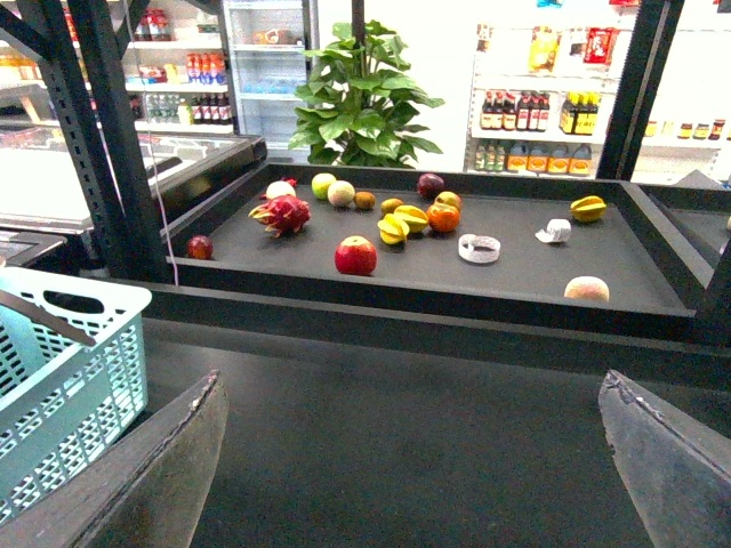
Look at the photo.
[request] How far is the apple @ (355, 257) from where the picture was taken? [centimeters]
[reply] Close to 99.8 centimeters.
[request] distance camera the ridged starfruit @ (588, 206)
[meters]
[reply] I'd say 1.297 meters.
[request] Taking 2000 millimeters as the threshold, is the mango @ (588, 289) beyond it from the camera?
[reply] no
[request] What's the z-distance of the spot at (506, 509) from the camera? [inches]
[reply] I'd say 21.5 inches.
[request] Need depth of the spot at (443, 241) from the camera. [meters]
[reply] I'd estimate 1.191 meters.
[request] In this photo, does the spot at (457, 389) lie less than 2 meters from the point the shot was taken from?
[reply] yes
